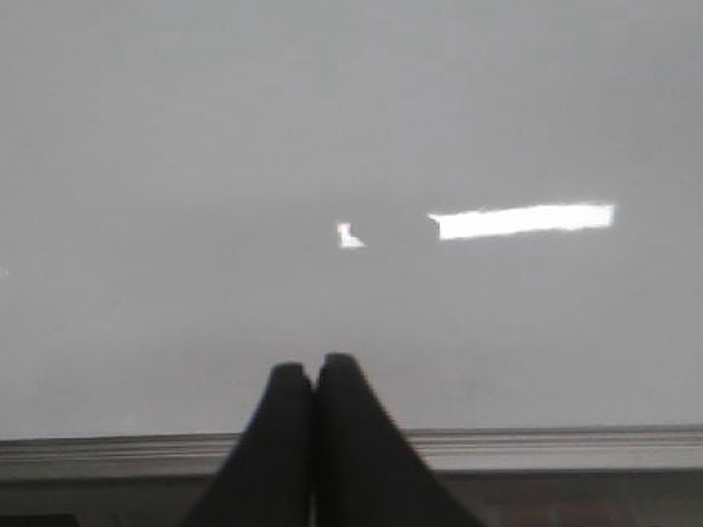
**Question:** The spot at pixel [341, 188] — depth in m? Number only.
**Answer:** 0.354

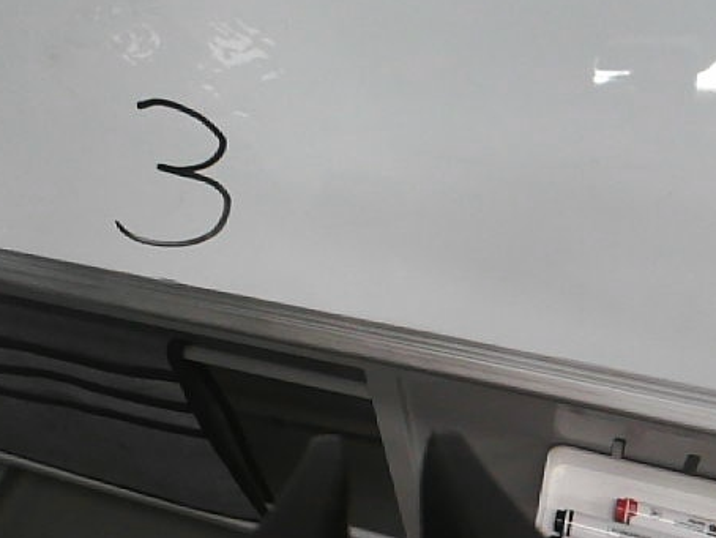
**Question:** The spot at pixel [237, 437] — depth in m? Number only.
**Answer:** 0.626

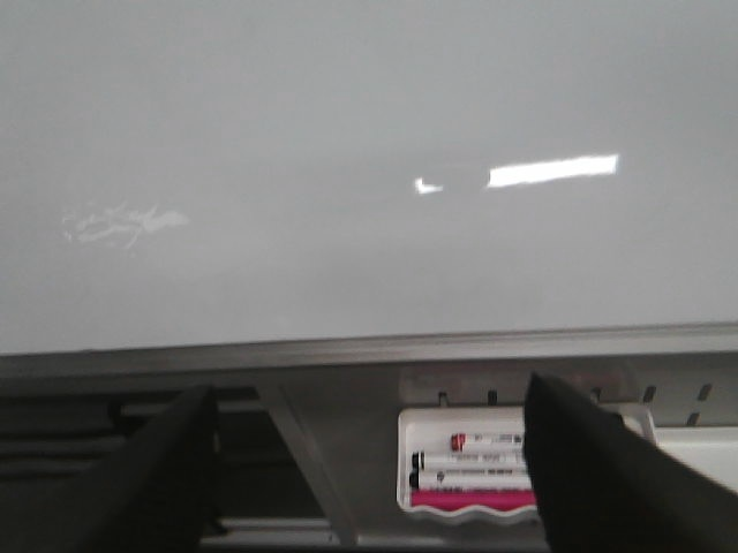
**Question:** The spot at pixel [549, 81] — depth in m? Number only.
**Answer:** 0.321

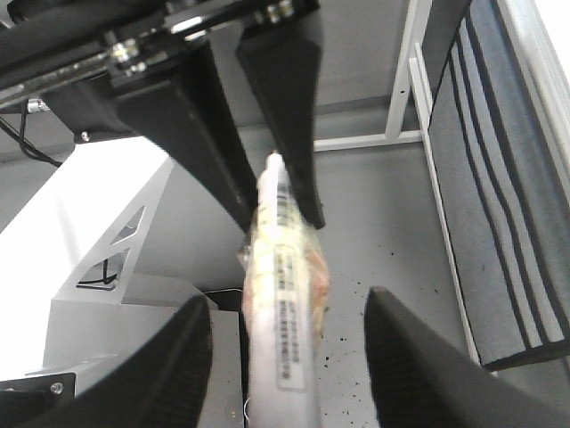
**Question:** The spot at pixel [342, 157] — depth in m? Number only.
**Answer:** 1.276

